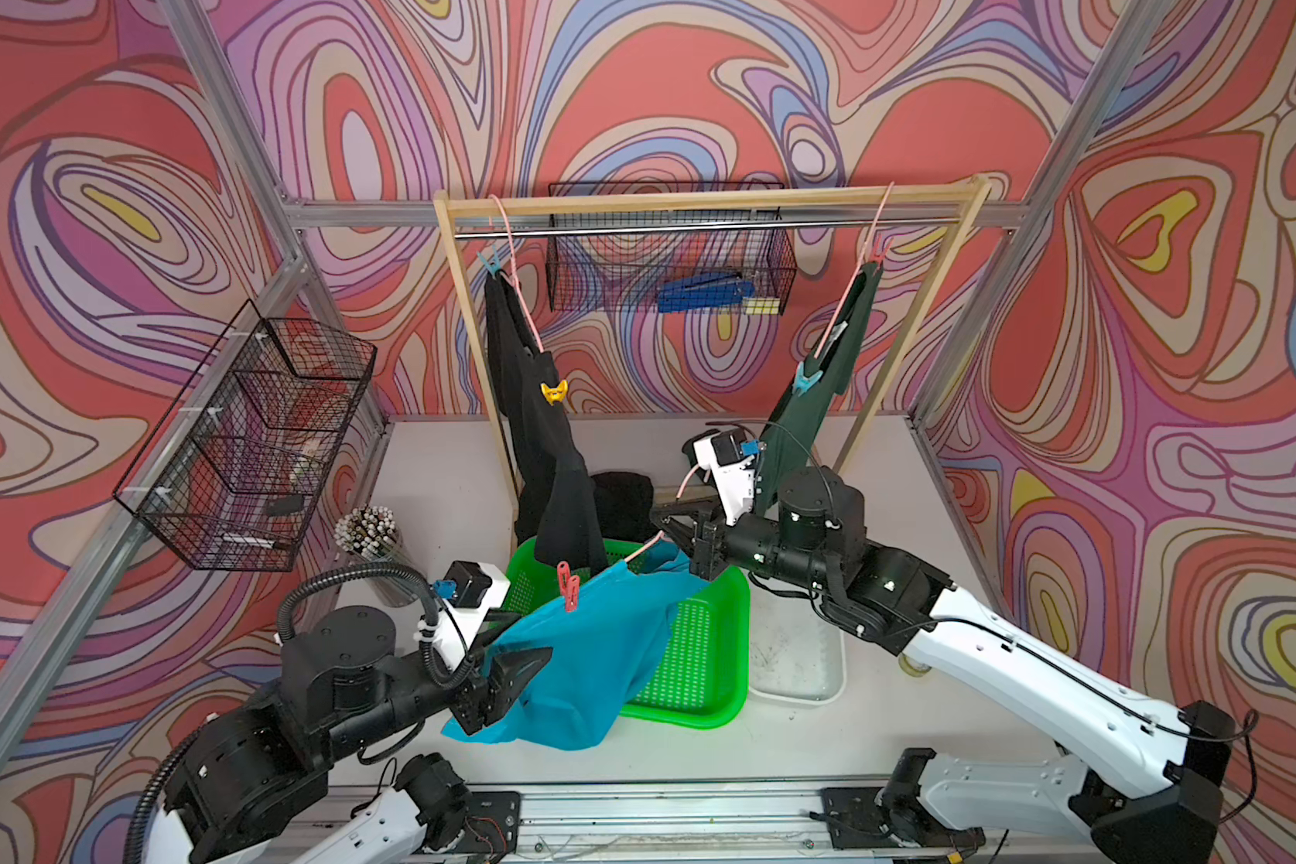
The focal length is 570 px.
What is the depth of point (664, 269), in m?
1.019
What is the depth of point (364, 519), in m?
0.836
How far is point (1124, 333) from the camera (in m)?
0.754
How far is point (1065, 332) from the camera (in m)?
0.854
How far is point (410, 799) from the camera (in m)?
0.641
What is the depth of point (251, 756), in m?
0.400
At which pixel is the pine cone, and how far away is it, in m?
(347, 530), 0.823 m
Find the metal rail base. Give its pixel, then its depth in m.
(624, 848), 0.743 m
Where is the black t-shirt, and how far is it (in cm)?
(562, 512), 68.1 cm
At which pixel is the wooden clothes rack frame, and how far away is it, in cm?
(449, 206), 60.6 cm
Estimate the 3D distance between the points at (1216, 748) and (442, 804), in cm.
69.6
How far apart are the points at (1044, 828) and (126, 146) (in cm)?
119.2
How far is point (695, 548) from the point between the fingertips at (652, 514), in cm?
7.0
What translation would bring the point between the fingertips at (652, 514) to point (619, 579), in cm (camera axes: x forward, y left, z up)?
-1.2, 3.8, -7.2
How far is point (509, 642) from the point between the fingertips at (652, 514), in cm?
20.8
